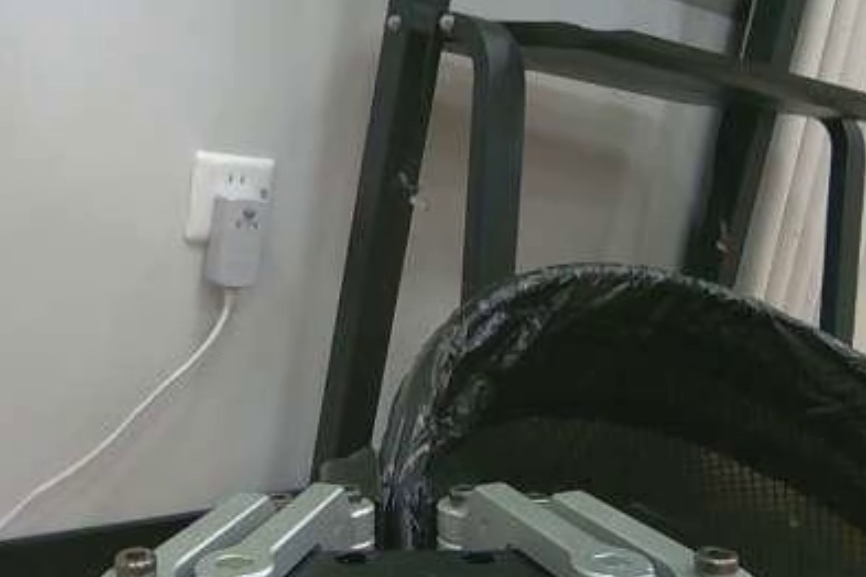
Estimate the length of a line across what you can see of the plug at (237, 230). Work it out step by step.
Real span ≈ 8.5 cm
Endpoints: (230, 287), (242, 198)
Span in the image = √((242 − 230)² + (287 − 198)²) = 90 px
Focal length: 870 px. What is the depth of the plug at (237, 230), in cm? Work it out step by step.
Depth = focal length × real span ÷ span in the image = 870 × 8.5 ÷ 90 = 82.2 cm
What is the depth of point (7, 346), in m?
0.752
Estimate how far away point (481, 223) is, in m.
0.665
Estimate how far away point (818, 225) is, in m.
1.157
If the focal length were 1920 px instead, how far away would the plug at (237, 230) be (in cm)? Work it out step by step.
Depth = focal length × real span ÷ span in the image = 1920 × 8.5 ÷ 90 = 181.3 cm
